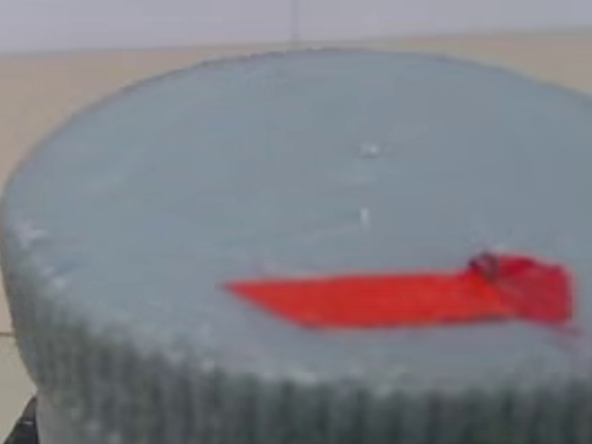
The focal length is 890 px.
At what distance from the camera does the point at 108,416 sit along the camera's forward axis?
5.1 cm

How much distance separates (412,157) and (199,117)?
16 millimetres

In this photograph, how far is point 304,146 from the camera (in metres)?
0.06

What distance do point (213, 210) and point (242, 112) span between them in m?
0.01

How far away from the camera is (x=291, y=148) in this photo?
0.06 metres

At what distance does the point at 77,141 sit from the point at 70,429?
2.1 cm

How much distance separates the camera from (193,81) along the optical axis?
7.2cm

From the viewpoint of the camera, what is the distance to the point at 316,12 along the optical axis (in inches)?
27.05

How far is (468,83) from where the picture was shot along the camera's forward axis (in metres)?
0.07

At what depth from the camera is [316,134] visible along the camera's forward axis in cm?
6.6

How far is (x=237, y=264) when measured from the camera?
0.177ft

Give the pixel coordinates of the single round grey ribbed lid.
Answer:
[371,304]

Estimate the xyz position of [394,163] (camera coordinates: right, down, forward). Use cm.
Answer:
(0.7, -0.4, 6.3)

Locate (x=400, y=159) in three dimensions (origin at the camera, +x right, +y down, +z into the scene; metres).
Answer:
(0.007, -0.004, 0.064)
